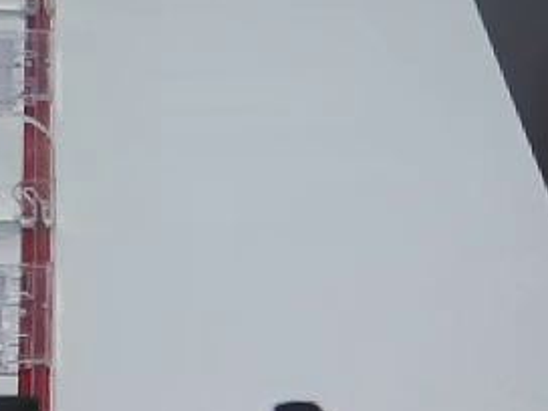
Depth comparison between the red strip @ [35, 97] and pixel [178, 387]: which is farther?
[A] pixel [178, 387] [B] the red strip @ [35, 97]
[B] the red strip @ [35, 97]
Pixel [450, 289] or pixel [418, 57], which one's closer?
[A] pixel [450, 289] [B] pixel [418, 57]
[A] pixel [450, 289]
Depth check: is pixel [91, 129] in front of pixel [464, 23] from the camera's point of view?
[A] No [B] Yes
[B] Yes
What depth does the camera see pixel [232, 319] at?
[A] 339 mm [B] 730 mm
[A] 339 mm
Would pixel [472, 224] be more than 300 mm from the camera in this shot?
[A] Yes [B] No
[A] Yes
